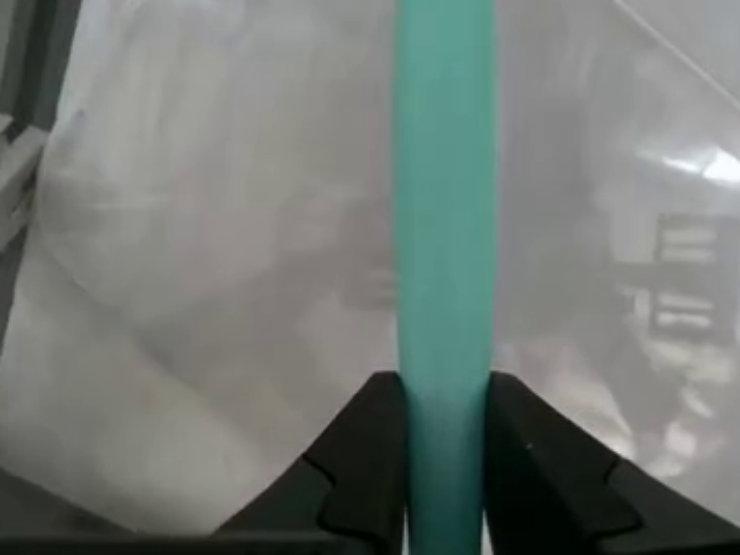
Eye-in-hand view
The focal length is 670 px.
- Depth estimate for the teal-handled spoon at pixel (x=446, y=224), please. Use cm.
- 9.4cm
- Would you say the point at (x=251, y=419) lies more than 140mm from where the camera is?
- Yep
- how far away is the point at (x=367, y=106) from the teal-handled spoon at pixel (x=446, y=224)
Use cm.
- 8.2cm
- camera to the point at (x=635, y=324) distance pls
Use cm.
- 16.3cm
